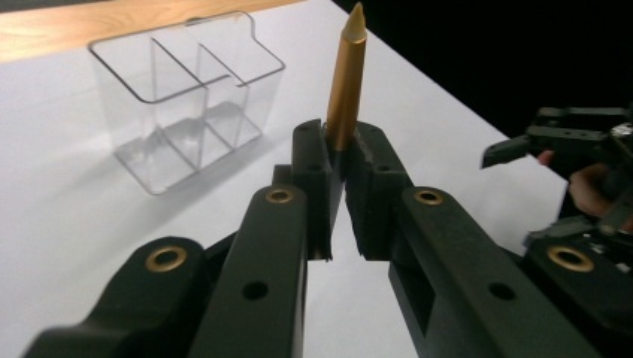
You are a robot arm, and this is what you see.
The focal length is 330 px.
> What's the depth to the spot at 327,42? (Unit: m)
0.487 m
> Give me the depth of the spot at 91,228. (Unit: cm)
23.0 cm
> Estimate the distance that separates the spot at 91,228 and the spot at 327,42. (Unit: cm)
39.5 cm
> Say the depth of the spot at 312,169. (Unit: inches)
3.6 in
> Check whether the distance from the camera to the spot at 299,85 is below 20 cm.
nope
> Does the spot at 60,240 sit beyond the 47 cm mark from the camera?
nope
